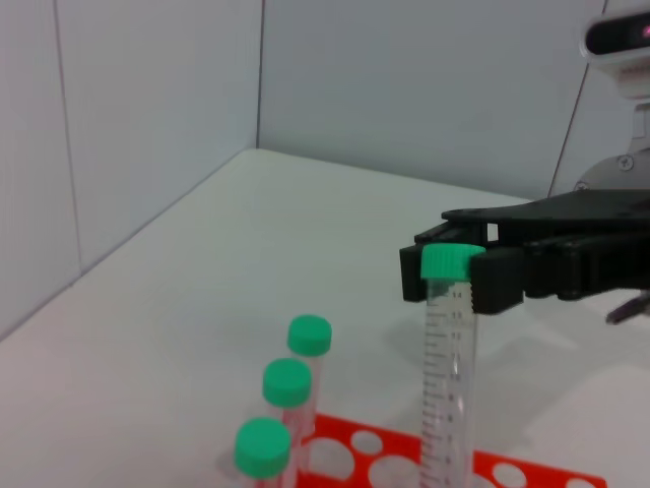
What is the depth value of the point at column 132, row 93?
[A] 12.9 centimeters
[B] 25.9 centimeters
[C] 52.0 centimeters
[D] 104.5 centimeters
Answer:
C
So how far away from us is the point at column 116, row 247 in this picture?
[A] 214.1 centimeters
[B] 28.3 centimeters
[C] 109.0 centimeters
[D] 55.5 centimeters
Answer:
D
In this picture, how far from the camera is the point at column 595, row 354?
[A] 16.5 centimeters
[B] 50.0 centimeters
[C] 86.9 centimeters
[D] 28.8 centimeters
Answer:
B
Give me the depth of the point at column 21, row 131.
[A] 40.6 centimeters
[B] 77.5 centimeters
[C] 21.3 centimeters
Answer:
A
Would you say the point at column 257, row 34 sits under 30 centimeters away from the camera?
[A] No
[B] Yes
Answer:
A
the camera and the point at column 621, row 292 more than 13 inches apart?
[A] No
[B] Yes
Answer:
B
